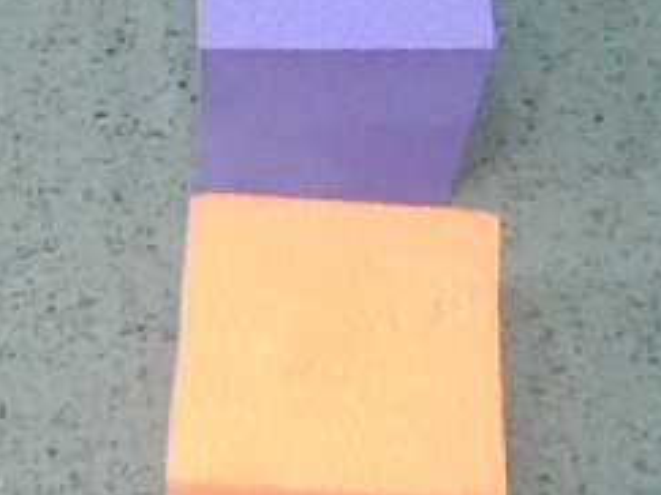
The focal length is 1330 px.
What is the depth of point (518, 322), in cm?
31.3
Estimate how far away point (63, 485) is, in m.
0.295
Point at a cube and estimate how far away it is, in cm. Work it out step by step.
Location: (349, 28)
Opposite edges: (199, 14), (490, 14)
Span in pixels = 490 - 199 = 291 px
Real span ≈ 6.0 cm
Distance = focal length · real span / span in pixels = 1330 · 6.0 / 291 = 27.4 cm
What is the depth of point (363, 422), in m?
0.235
